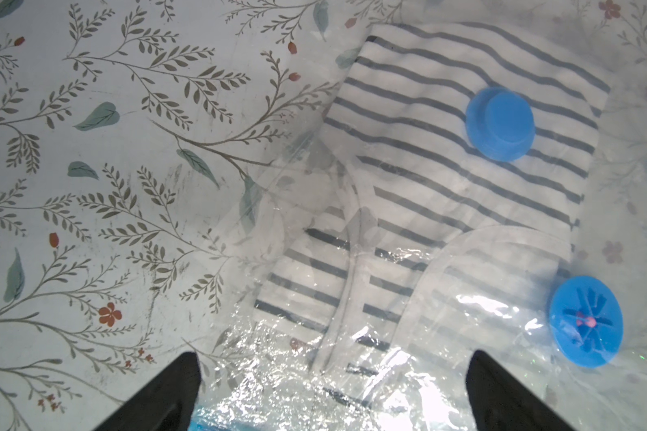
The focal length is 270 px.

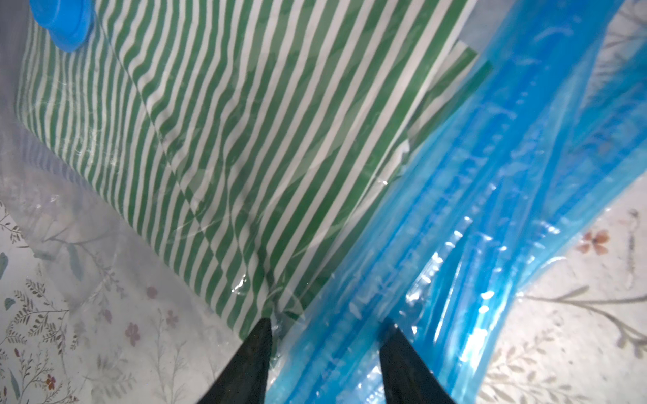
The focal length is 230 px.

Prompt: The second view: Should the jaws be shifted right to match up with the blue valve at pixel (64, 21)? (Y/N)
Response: N

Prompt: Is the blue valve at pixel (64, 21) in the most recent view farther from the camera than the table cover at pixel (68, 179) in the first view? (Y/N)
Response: N

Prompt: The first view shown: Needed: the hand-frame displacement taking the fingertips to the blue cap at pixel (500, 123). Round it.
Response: 12 cm right; 5 cm up; 14 cm forward

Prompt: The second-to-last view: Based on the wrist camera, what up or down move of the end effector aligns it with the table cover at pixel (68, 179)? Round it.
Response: 2 cm up

